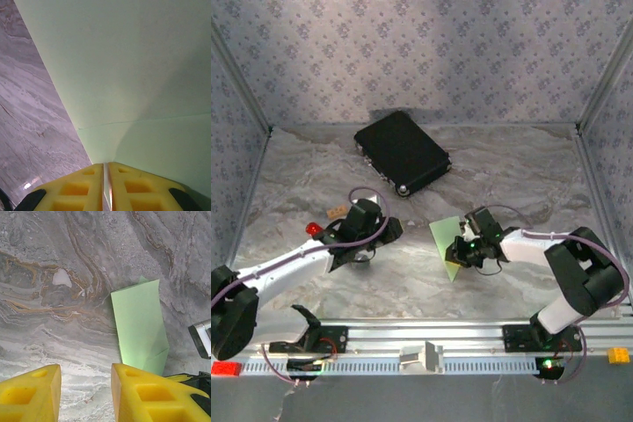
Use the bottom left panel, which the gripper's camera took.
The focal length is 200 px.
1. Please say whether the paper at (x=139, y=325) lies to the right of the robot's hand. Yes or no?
Yes.
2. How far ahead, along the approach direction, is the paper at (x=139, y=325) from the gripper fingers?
In the gripper's forward direction, the gap from the tips to the paper at (x=139, y=325) measures 147 millimeters.
